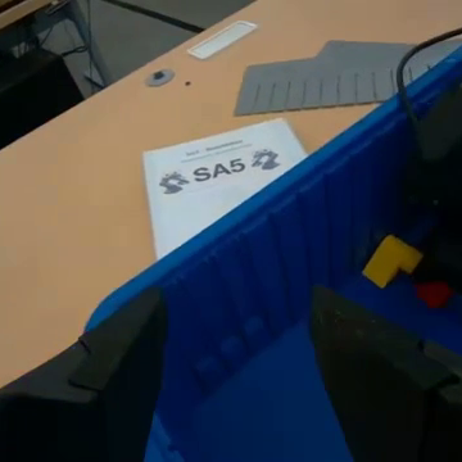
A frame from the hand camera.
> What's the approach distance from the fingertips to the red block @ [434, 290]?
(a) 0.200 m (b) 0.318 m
(b) 0.318 m
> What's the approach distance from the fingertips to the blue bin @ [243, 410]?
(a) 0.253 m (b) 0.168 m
(a) 0.253 m
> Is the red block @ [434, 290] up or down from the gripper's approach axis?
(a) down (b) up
(a) down
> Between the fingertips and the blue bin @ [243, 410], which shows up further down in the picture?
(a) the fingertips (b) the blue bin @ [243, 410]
(b) the blue bin @ [243, 410]
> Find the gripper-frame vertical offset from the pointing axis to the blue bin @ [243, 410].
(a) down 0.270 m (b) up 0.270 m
(a) down 0.270 m
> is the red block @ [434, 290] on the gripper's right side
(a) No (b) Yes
(b) Yes
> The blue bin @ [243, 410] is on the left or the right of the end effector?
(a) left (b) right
(b) right
